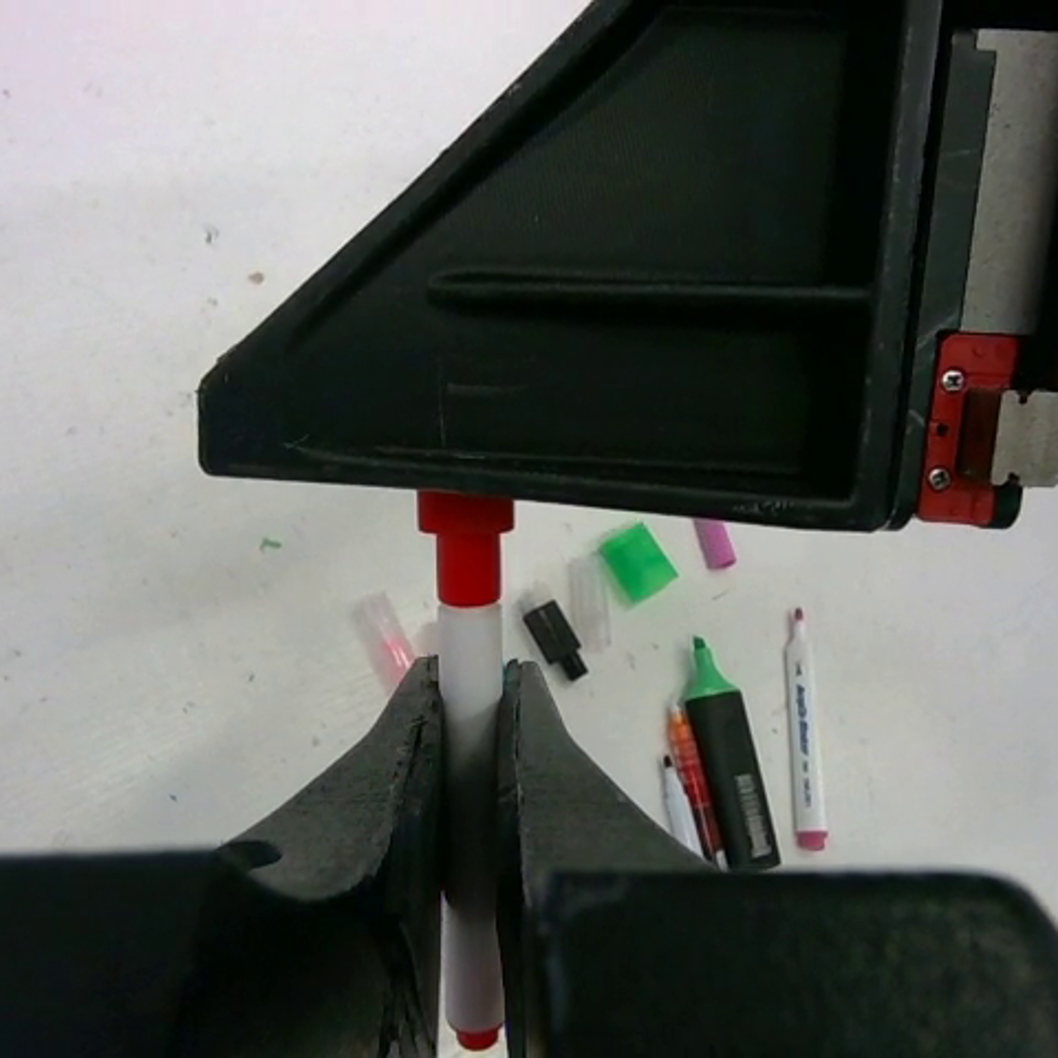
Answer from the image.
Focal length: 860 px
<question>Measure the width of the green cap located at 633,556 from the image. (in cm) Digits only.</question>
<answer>2.5</answer>
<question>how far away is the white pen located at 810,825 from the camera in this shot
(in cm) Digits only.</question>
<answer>37.0</answer>
